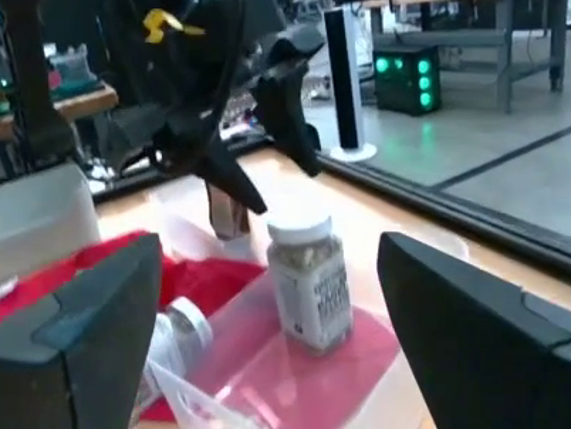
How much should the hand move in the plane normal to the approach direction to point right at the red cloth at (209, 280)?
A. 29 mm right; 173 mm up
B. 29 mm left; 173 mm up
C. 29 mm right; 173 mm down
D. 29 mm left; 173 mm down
D
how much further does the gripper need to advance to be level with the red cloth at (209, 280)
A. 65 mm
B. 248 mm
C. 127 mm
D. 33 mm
B
